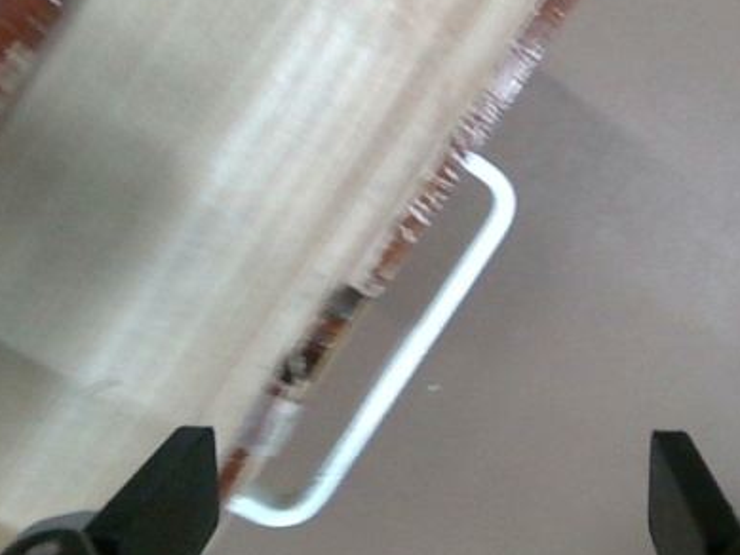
Input: Teleop check: in the wrist view, should I jog up or down to line up with the handle located at column 265, row 506, and how far?
Output: 62 mm down
Input: L/R offset to the handle located at column 265, row 506 from the tips?
Output: 68 mm to the left
Input: Need depth of the handle located at column 265, row 506 from the camera.
Output: roughly 268 mm
